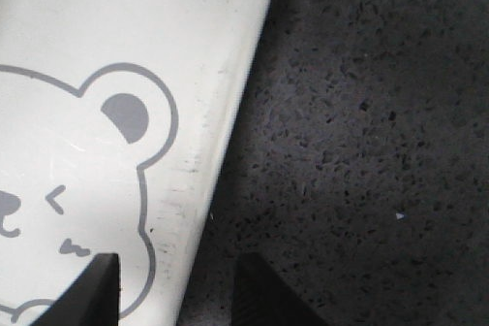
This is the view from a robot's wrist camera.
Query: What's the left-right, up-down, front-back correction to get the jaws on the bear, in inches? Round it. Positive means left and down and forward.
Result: [+2, +0, +2]
